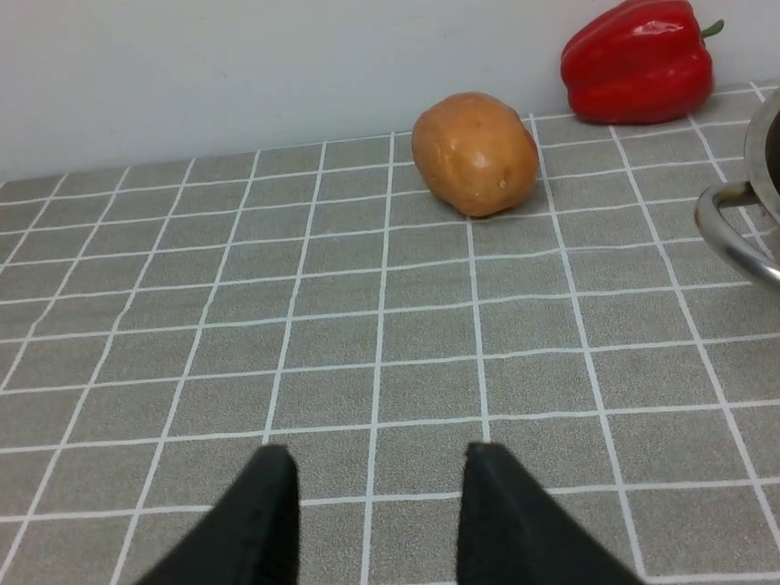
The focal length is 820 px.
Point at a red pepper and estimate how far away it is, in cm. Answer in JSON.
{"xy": [638, 56], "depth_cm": 50.0}
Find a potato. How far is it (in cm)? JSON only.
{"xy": [475, 153], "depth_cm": 43.8}
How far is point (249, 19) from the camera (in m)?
0.54
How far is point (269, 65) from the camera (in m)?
0.56
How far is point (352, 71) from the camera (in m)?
0.56
